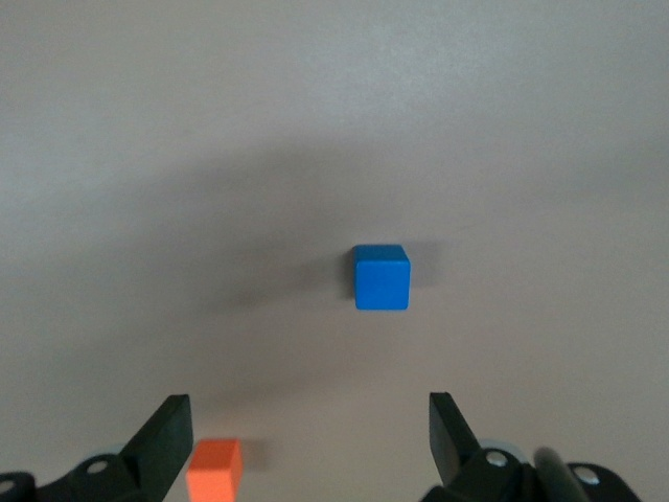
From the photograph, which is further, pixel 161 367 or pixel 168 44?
pixel 161 367

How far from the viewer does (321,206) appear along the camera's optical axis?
39.7 cm

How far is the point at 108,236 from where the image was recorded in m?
0.407

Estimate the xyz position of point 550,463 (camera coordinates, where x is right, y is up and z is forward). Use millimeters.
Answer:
(64, -64, 120)

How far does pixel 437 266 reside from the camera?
0.417m

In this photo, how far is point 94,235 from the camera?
16.02 inches

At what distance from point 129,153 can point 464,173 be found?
1.045ft

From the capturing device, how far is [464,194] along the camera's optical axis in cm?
39.2

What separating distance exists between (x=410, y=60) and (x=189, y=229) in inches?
10.31

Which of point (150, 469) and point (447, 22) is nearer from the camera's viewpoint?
point (150, 469)

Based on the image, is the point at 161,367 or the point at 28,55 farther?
the point at 161,367

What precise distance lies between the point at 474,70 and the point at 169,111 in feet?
0.904

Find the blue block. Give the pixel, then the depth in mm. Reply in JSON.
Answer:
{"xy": [382, 276], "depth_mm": 372}

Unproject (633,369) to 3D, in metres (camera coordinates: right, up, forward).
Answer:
(0.339, -0.134, 0.458)

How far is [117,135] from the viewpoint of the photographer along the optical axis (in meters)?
0.374

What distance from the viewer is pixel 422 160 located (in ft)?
1.252

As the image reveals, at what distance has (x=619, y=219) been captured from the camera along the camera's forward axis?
0.399 metres

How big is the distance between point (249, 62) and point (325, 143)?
0.096m
